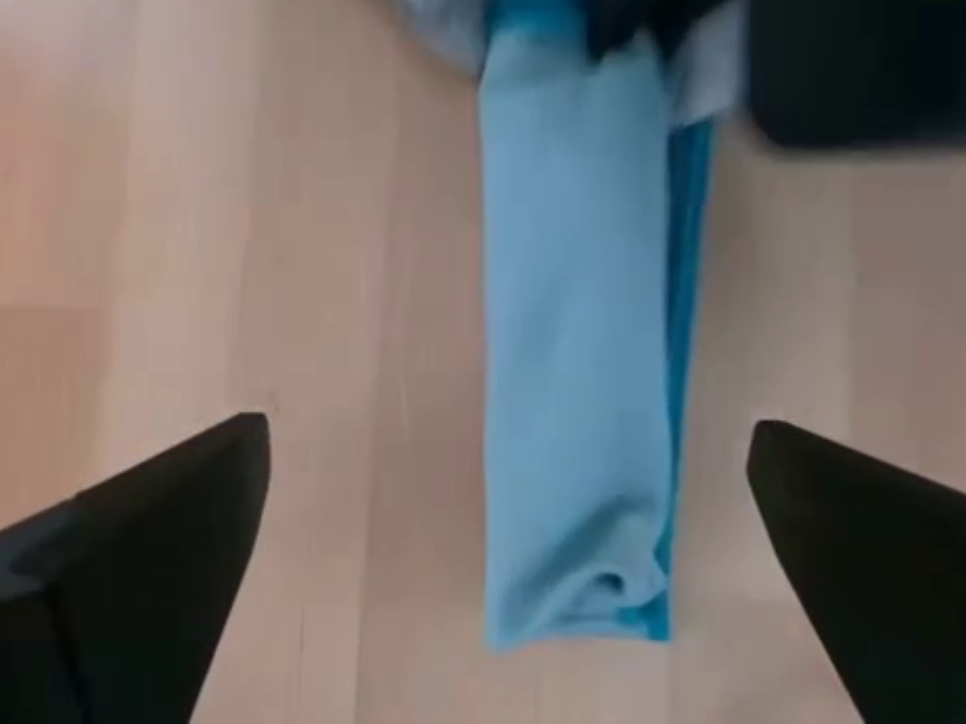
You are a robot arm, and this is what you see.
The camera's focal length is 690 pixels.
The physical width of the blue towel comes out to 6.2 cm.
The blue towel sits 19.4 cm from the camera.
Measured along its longest side, the blue towel is about 16.6 cm.
